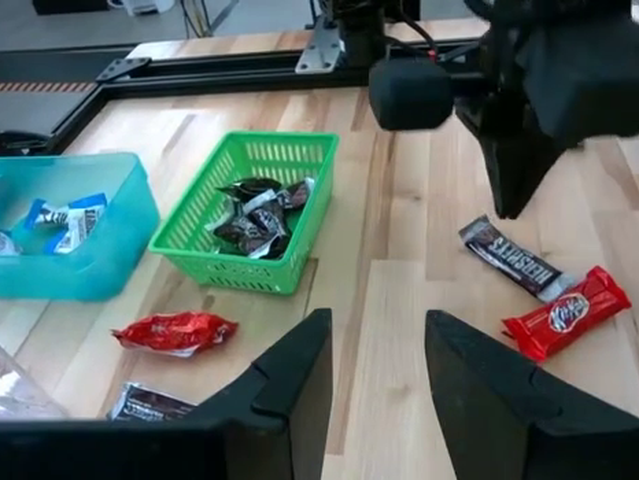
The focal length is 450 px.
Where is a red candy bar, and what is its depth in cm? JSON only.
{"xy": [547, 328], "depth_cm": 29.0}
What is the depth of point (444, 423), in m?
0.091
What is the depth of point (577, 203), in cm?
37.5
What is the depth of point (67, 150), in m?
0.545
